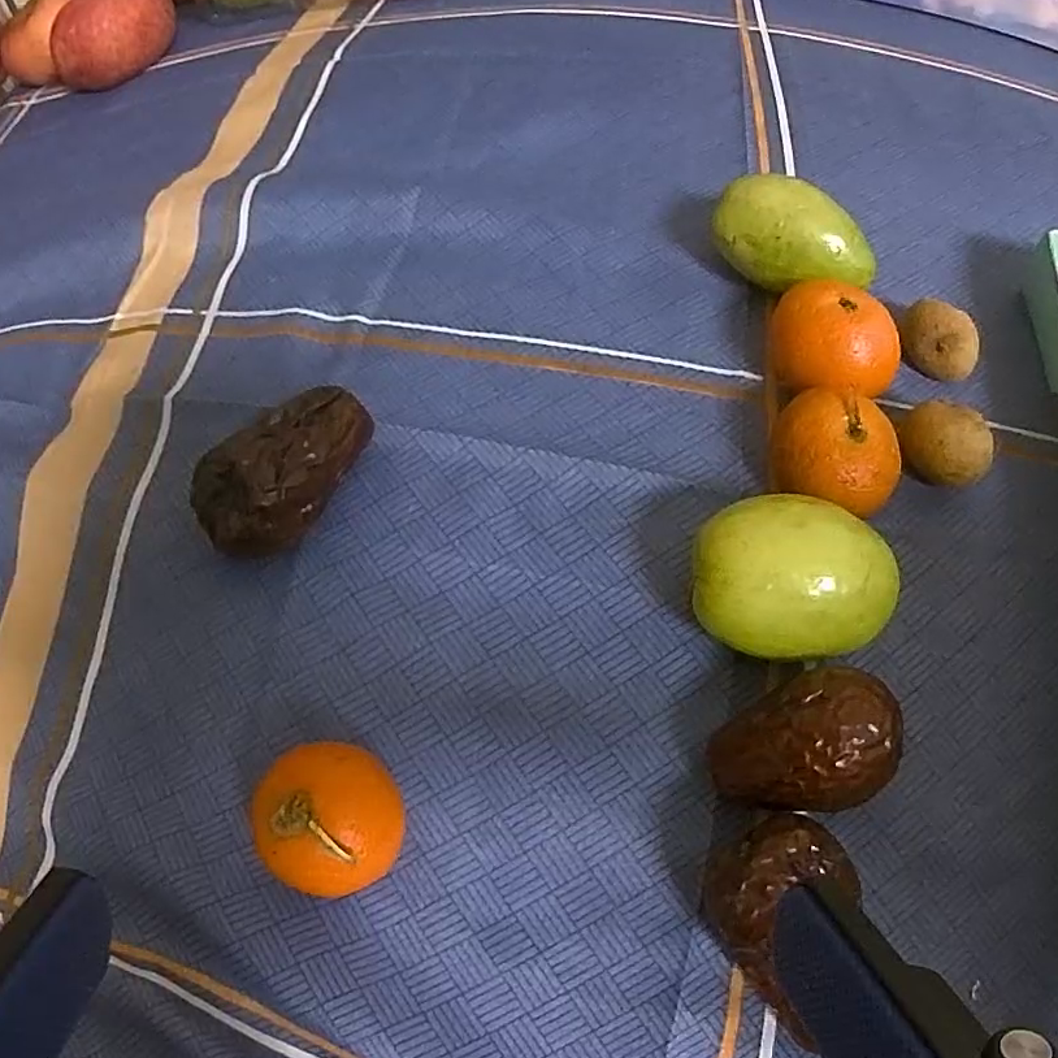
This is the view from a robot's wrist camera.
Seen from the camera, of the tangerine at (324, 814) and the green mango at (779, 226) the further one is the green mango.
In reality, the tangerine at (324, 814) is 0.03 m wide.
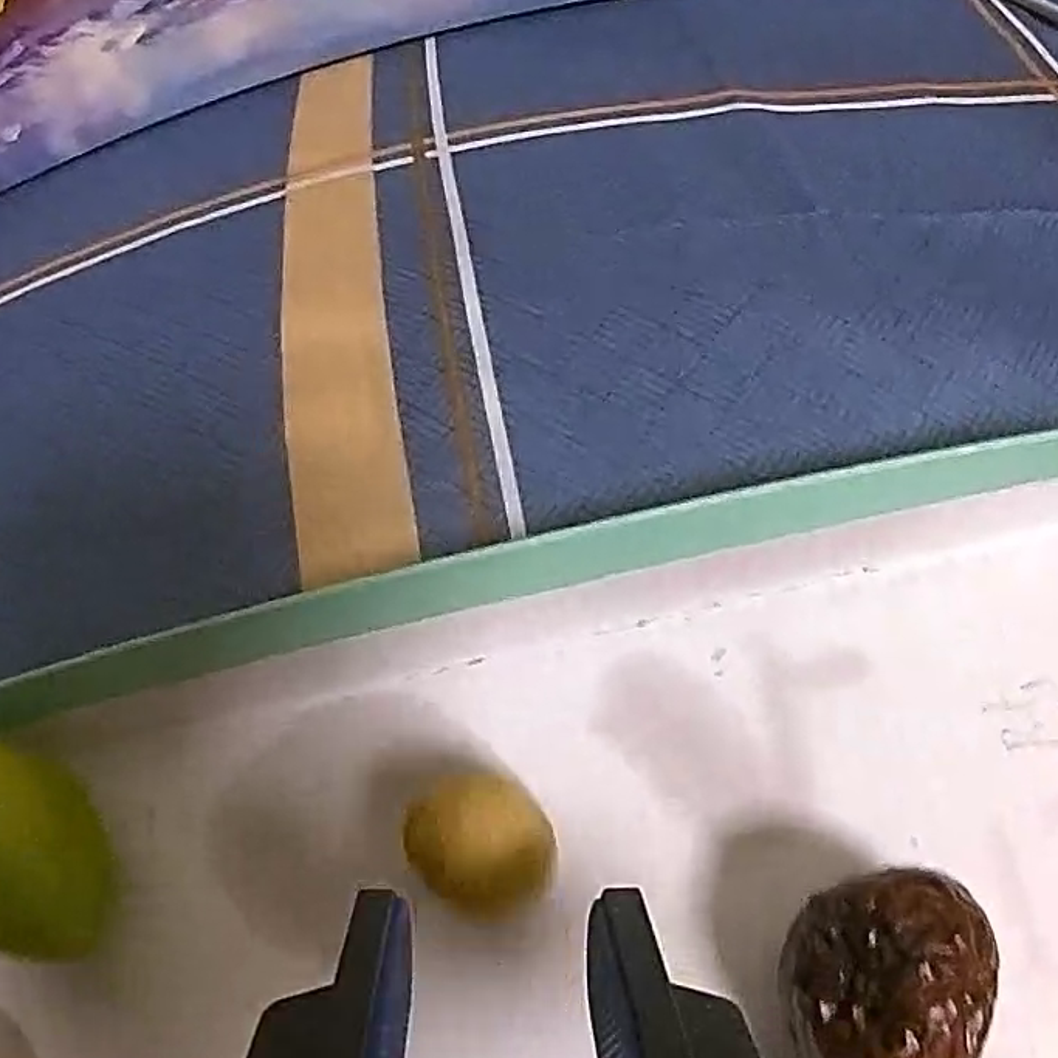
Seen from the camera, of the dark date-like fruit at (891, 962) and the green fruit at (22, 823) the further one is the green fruit.
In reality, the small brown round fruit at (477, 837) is 0.02 m wide.
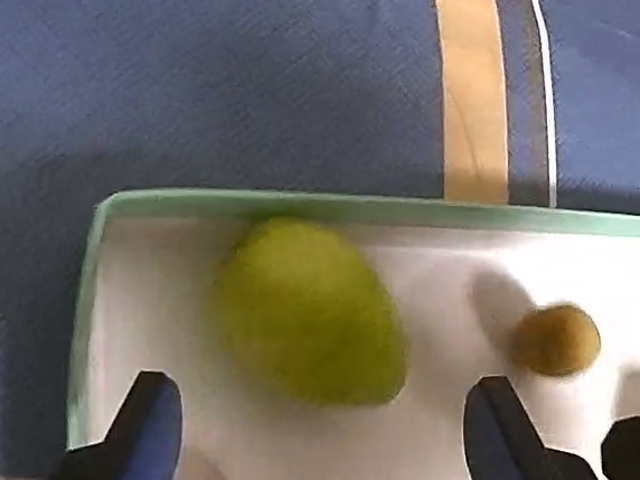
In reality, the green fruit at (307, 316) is 0.04 m wide.
